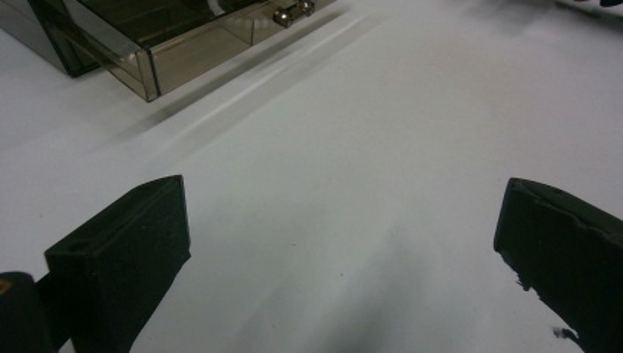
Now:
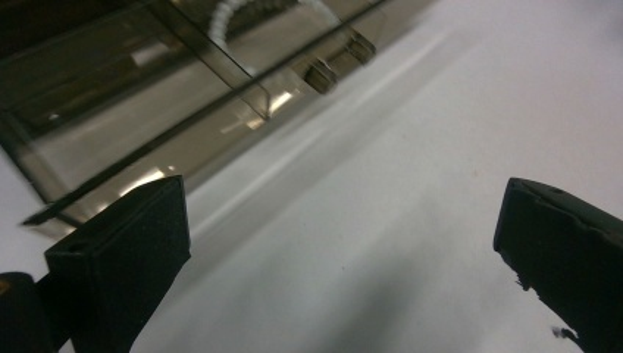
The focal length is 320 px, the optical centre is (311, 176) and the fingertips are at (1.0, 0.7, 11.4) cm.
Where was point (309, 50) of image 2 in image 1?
[273, 1]
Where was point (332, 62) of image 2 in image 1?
[289, 10]
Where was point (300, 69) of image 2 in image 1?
[269, 13]
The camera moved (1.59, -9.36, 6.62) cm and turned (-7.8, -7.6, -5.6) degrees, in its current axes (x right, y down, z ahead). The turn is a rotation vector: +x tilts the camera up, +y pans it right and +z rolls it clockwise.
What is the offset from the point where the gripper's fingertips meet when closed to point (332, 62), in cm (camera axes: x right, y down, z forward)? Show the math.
Same point in image 1: (289, 10)
Lens distortion: small
With the camera's turn undone = (289, 10) rotated by (7.8, 7.6, 5.6) degrees = (352, -50)
Shift in y = -50 - 62 = -112 px
Pixels from centre = -50 - 176 = -226 px
Depth = (focal length × move down - pixels from centre × move ahead) / shift = (320 × (-9.36) - (-226) × 6.62) / (-112) = (-2995.2 - (-1496.12)) / (-112) = -1499.08 / (-112) = 13.4 cm
Right of the camera = (x - centre x) × depth / focal length = (332 - 311) × 13.4 / 320 = 0.9 cm
Down from the camera = (y - centre y) × depth / focal length = (62 - 176) × 13.4 / 320 = -4.8 cm
Offset = (right, down, depth) - fingertips = (0.9, -4.8, 13.4) - (1.0, 0.7, 11.4) = (-0.1, -5.5, 2.0) cm
Between the fingers? no
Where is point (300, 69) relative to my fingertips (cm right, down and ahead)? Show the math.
Same point in image 1: (269, 13)
Lens distortion: small
With the camera's turn undone = (269, 13) rotated by (7.8, 7.6, 5.6) degrees = (330, -47)
Shift in y = -47 - 69 = -116 px
Pixels from centre = -47 - 176 = -223 px
Depth = (focal length × move down - pixels from centre × move ahead) / shift = (320 × (-9.36) - (-223) × 6.62) / (-116) = (-2995.2 - (-1476.26)) / (-116) = -1518.94 / (-116) = 13.1 cm
Right of the camera = (x - centre x) × depth / focal length = (300 - 311) × 13.1 / 320 = -0.5 cm
Down from the camera = (y - centre y) × depth / focal length = (69 - 176) × 13.1 / 320 = -4.4 cm
Offset = (right, down, depth) - fingertips = (-0.5, -4.4, 13.1) - (1.0, 0.7, 11.4) = (-1.5, -5.1, 1.7) cm
Between the fingers? no
